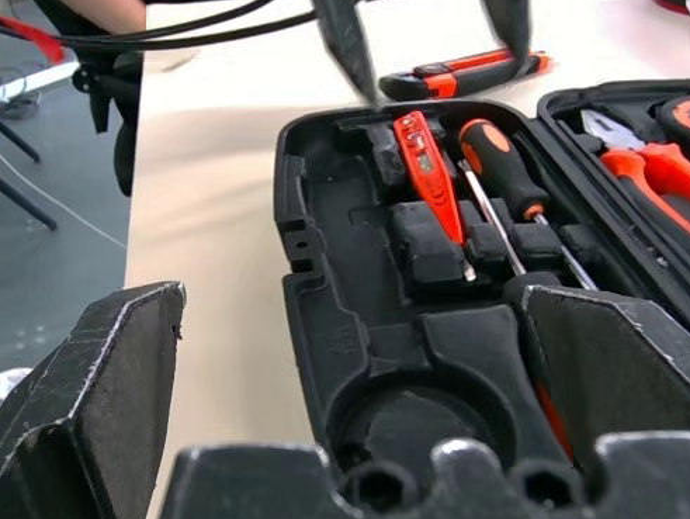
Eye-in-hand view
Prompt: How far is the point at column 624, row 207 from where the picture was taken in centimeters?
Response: 25.5

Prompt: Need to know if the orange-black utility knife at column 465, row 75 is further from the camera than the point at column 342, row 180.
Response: Yep.

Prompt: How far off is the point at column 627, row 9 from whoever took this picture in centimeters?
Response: 54.7

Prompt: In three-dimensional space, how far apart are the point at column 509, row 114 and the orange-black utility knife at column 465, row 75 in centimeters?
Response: 9.6

